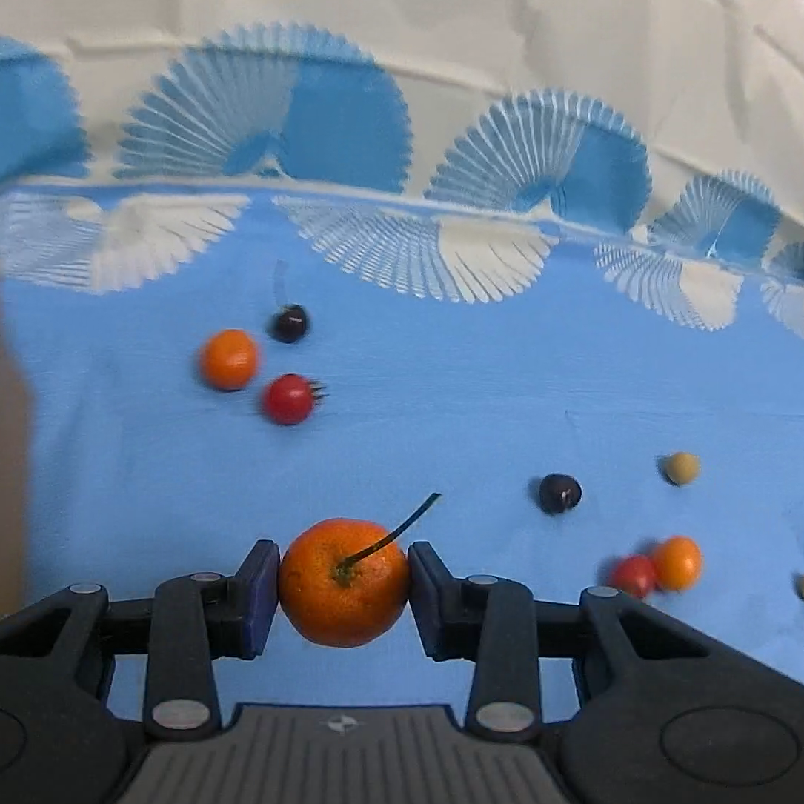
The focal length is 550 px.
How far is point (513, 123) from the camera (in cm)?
46.8
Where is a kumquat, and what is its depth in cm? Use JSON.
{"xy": [675, 562], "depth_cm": 30.2}
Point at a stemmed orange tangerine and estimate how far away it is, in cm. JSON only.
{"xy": [344, 582], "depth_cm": 12.7}
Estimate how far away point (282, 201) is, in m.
0.466
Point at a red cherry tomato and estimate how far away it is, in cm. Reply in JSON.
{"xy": [288, 399], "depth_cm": 33.3}
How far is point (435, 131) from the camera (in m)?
0.466
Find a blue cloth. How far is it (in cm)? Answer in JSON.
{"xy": [436, 399], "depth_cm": 37.7}
